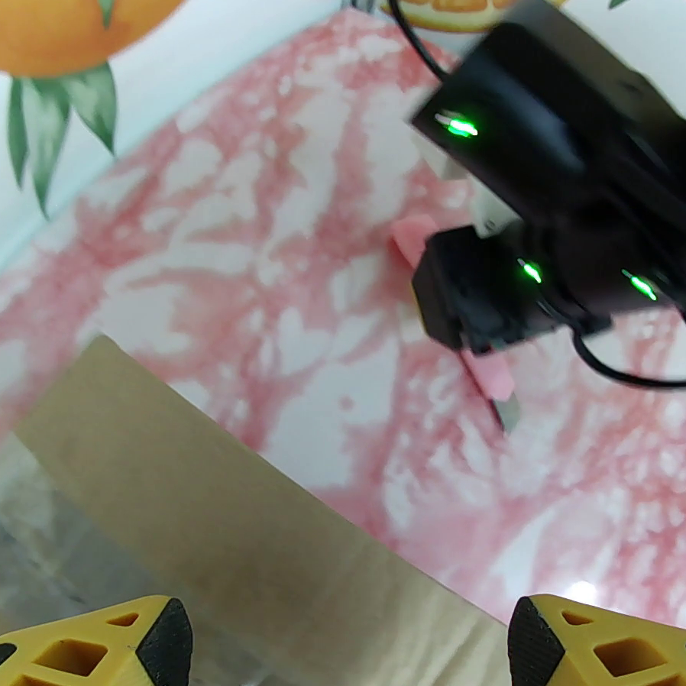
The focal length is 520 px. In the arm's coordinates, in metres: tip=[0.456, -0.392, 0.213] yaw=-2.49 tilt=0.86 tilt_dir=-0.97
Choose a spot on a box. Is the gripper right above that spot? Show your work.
Box: at (215, 512)
Where the gripper would land: (312, 598)
Offset right in the image ~ -0.026 m
Offset up in the image ~ 0.022 m
Image right, in the arm's axes = (cos(yaw), sin(yaw)) = (cos(-2.49), sin(-2.49)) = (-0.795, -0.606)
Image up, in the arm's axes = (-sin(yaw), cos(yaw)) = (0.606, -0.795)
Move = offset right * image right + offset up * image up = -0.026 * (-0.795, -0.606) + 0.022 * (0.606, -0.795) = (0.034, -0.002) m
Target = tip + move = (0.456, -0.392) + (0.034, -0.002) = (0.490, -0.394) m
Distance to move = sqrt(0.034**2 + (-0.002)**2) = 0.034 m
Lined up (within 0.02 m)? 0.034 >= 0.02, so no
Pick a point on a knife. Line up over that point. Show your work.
Knife: at (496, 377)
Where the gripper would land: (312, 598)
Offset right in the image ~ 0.128 m
Offset up in the image ~ 0.128 m
Image right, in the arm's axes = (cos(yaw), sin(yaw)) = (cos(-2.49), sin(-2.49)) = (-0.795, -0.606)
Image up, in the arm's axes = (-sin(yaw), cos(yaw)) = (0.606, -0.795)
Move = offset right * image right + offset up * image up = 0.128 * (-0.795, -0.606) + 0.128 * (0.606, -0.795) = (-0.024, -0.179) m
Target = tip + move = (0.456, -0.392) + (-0.024, -0.179) = (0.432, -0.571) m
Distance to move = sqrt((-0.024)**2 + (-0.179)**2) = 0.181 m
Lined up to begin with (within 0.02 m)? 0.181 >= 0.02, so no
